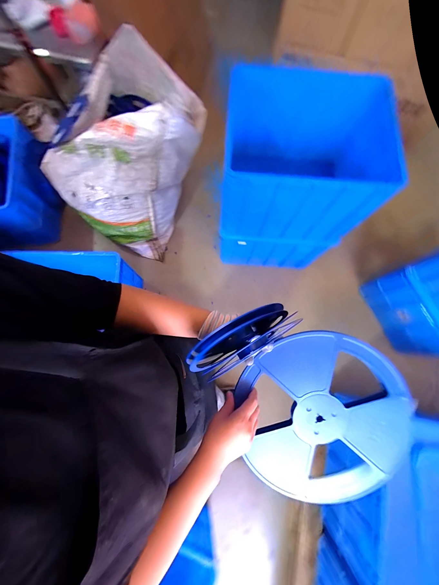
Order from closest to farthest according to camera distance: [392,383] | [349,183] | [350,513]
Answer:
[392,383] < [349,183] < [350,513]

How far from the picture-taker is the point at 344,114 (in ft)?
2.890

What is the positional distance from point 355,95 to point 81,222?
1.630 m

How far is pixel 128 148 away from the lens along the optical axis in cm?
100.8

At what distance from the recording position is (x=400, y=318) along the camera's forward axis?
3.751 feet

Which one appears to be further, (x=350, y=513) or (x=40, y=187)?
(x=40, y=187)

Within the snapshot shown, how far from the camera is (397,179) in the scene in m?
0.685

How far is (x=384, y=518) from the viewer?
70.8cm

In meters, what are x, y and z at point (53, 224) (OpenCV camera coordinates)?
(-1.123, -0.458, 1.468)

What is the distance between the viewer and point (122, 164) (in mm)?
1073

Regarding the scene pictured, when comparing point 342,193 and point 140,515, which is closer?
point 140,515

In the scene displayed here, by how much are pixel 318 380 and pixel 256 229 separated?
2.446ft

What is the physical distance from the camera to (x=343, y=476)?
1.411 ft

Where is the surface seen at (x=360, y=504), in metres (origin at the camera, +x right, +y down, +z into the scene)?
(0.525, 0.790, 0.810)

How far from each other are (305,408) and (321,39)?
173.2 centimetres

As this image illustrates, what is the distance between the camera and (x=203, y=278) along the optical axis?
1.470 meters

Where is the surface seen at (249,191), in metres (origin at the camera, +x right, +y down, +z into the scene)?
(0.106, -0.357, 0.766)

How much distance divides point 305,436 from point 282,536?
1108mm

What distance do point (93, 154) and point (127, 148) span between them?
0.524 feet

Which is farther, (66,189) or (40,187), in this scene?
(40,187)

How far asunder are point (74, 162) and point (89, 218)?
30.8cm

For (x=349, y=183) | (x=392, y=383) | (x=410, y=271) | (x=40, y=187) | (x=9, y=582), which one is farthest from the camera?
(x=40, y=187)

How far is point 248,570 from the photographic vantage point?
1049 mm
